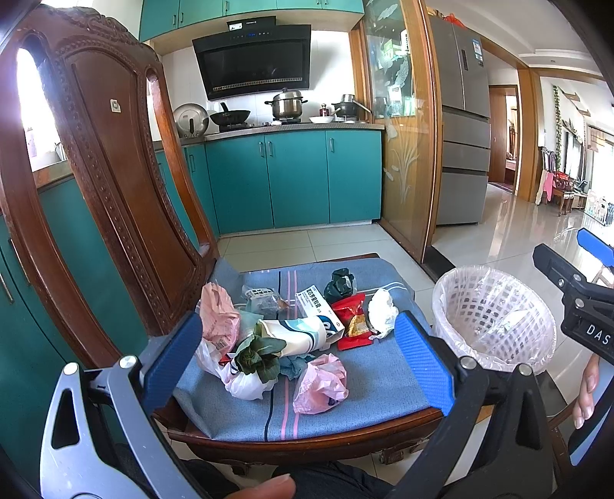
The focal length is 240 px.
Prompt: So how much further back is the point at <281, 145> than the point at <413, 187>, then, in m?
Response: Just about 0.2 m.

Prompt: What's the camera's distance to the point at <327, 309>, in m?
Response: Depth: 0.4 m.

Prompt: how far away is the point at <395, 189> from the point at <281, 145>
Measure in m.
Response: It's about 0.8 m.

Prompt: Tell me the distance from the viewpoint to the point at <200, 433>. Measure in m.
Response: It's 0.2 m away.

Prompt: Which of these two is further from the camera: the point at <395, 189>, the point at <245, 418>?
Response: It would be the point at <395, 189>.

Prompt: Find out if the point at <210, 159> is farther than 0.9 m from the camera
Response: yep

